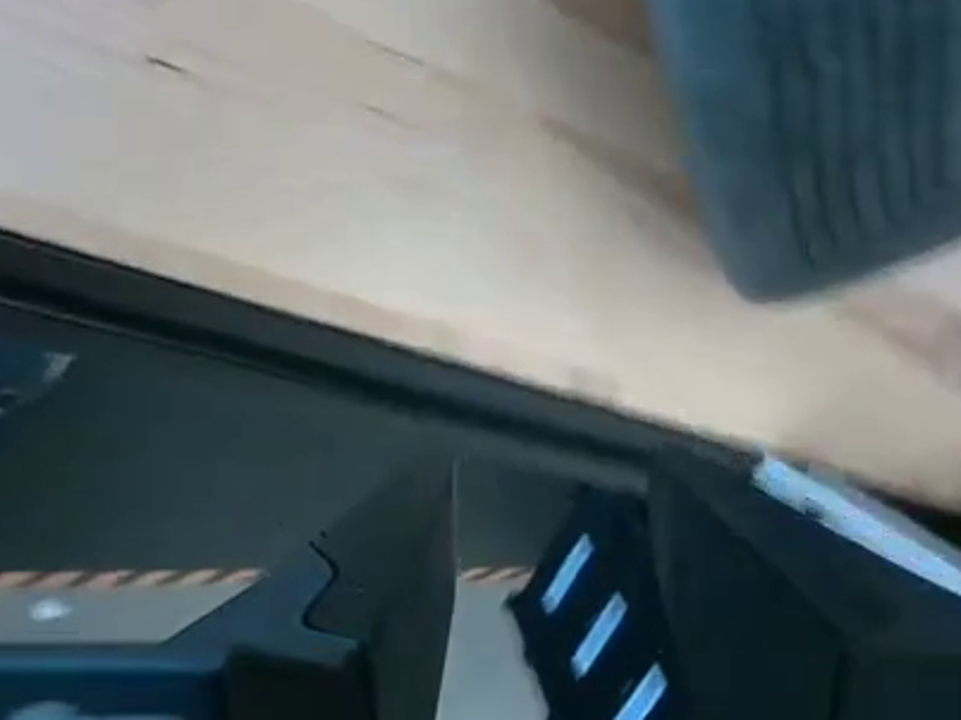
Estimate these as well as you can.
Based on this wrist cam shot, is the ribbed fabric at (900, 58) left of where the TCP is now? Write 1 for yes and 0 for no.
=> 0
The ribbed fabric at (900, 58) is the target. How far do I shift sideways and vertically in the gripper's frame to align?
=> right 0.050 m, up 0.057 m
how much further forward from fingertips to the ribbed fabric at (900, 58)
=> 0.029 m
